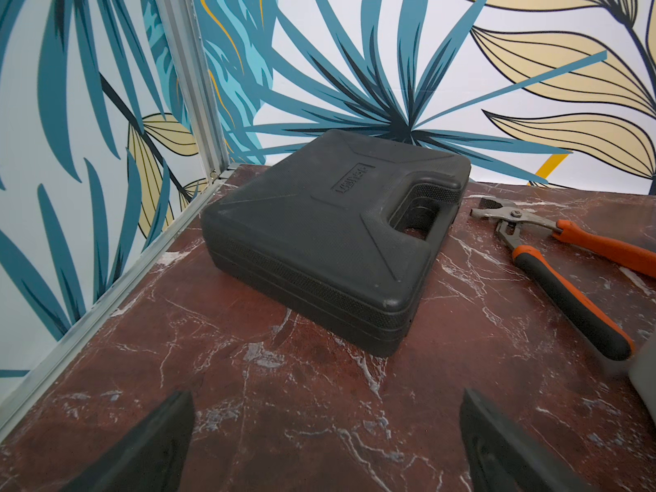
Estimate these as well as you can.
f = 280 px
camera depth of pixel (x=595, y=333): 0.205 meters
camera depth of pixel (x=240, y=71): 0.401 meters
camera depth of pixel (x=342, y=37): 0.357 meters
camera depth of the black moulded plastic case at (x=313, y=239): 0.206 meters
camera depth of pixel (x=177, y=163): 0.414 meters
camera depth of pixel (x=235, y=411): 0.182 meters
